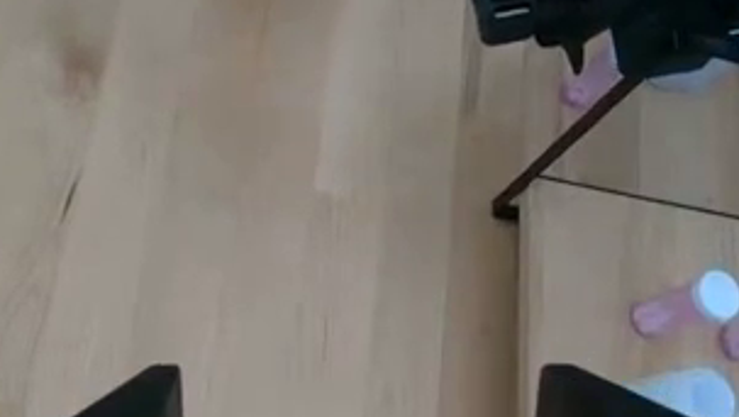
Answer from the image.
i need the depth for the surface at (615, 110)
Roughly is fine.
approximately 24 inches
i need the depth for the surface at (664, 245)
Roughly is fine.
approximately 21 inches
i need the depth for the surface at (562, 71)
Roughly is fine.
approximately 24 inches
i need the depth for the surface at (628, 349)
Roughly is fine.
approximately 19 inches
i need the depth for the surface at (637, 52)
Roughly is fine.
approximately 17 inches
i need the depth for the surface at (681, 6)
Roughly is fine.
approximately 17 inches
